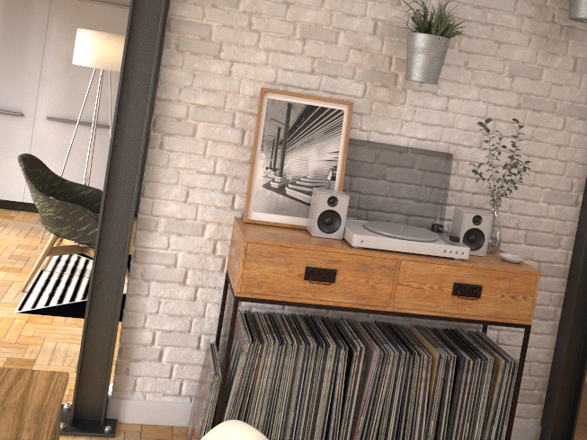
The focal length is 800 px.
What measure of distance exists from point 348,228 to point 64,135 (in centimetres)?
475

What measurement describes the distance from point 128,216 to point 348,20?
1270 millimetres

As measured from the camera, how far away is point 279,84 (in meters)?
3.46

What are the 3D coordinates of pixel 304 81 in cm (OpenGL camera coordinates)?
(5, 61, -347)

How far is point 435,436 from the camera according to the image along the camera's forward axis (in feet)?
11.2

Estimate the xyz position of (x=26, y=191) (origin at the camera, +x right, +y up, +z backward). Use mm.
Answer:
(-2415, 268, -7433)

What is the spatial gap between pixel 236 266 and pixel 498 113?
143 centimetres

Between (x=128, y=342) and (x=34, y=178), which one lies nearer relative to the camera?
(x=128, y=342)

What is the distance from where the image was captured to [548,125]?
3.69 m

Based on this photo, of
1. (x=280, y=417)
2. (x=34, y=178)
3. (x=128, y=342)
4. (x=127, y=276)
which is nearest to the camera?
(x=280, y=417)

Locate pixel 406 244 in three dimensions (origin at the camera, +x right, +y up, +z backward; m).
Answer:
(0.46, -0.10, -3.25)

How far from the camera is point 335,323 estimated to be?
3.62 metres

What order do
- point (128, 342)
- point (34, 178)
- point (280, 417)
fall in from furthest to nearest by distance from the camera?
point (34, 178), point (128, 342), point (280, 417)

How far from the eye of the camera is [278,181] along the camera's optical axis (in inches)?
135

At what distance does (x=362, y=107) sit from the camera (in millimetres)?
3535

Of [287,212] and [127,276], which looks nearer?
[287,212]

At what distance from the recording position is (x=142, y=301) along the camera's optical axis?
11.7ft

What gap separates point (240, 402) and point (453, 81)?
1.68 metres

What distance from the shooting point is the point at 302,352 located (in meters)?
3.24

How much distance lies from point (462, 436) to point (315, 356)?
2.47ft

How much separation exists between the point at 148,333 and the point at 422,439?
49.4 inches

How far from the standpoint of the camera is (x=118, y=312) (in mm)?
3446

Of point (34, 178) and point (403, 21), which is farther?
point (34, 178)
